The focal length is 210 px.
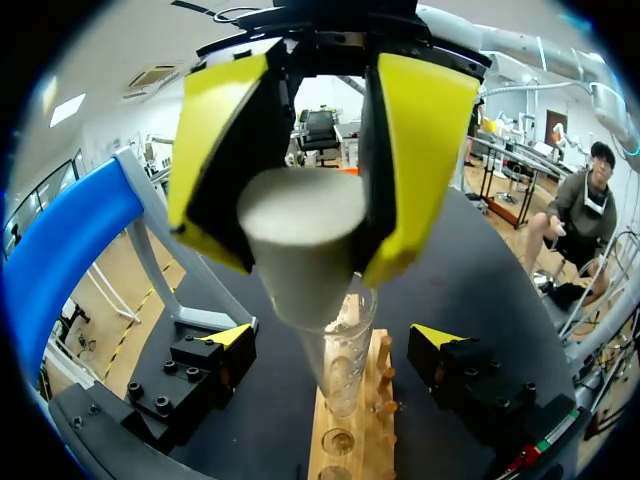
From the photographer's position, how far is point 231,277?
1.173 feet

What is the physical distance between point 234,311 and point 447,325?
0.281 meters

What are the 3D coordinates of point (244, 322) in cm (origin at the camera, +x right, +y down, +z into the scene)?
(-11.5, 9.6, 25.6)

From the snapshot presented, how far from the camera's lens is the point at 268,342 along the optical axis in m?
0.254

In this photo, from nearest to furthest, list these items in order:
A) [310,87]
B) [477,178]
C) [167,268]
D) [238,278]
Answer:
[238,278]
[167,268]
[477,178]
[310,87]

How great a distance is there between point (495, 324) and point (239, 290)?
1.340 feet

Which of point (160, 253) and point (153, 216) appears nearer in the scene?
point (153, 216)

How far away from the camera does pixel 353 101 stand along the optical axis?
3951mm

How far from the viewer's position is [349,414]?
0.535 ft

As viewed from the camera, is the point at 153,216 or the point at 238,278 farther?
the point at 238,278

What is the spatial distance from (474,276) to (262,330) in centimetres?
35.0

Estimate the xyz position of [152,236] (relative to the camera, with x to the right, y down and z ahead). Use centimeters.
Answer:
(-253.5, -19.7, 223.1)

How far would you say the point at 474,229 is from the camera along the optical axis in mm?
407

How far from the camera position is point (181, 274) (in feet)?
5.084

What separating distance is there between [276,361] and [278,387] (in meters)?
0.036

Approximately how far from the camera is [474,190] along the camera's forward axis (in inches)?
92.40

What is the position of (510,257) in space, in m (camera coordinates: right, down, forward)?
(0.374, 0.015, 0.324)

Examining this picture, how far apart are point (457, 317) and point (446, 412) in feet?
0.451

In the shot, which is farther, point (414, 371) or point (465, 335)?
point (465, 335)

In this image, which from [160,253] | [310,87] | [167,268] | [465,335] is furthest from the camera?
[310,87]

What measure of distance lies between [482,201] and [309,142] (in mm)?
2395

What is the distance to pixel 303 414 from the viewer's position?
0.178 metres

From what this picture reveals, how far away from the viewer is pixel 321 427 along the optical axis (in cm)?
15.5
